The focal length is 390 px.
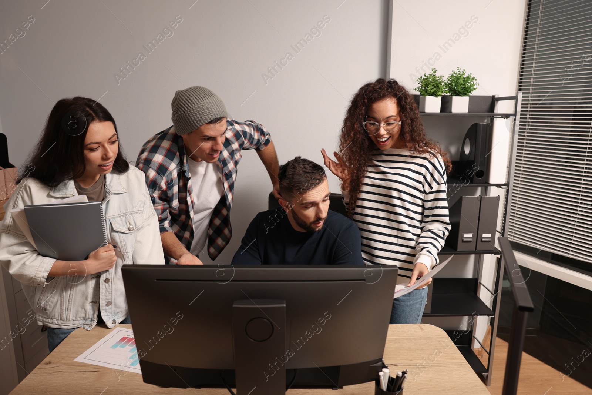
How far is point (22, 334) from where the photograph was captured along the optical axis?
7.26 ft

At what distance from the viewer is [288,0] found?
92.4 inches

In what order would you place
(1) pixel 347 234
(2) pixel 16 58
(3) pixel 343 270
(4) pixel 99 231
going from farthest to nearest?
(2) pixel 16 58, (1) pixel 347 234, (4) pixel 99 231, (3) pixel 343 270

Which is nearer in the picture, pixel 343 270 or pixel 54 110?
pixel 343 270

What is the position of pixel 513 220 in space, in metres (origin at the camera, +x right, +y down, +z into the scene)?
(1.55, 0.16, 2.76)

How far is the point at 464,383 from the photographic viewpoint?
1.12 metres

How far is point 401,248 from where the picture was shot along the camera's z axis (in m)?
1.70

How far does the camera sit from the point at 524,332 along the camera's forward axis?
587mm

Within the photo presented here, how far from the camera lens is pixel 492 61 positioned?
2.43 meters

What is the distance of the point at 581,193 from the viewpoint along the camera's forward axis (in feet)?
7.84

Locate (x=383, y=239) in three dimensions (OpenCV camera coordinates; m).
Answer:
(0.38, 0.18, 1.70)

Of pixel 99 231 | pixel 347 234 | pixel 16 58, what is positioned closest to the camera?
pixel 99 231

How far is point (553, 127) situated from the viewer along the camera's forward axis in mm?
2492

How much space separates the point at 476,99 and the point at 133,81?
6.78 ft

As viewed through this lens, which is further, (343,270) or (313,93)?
(313,93)

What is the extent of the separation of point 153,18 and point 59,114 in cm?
125

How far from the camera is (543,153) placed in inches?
101

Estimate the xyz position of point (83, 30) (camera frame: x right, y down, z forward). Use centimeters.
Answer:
(-127, -99, 231)

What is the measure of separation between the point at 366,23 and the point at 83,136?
180cm

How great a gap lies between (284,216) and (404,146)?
63 centimetres

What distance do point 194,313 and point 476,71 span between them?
7.66 ft

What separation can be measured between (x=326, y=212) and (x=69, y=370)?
1.03 metres
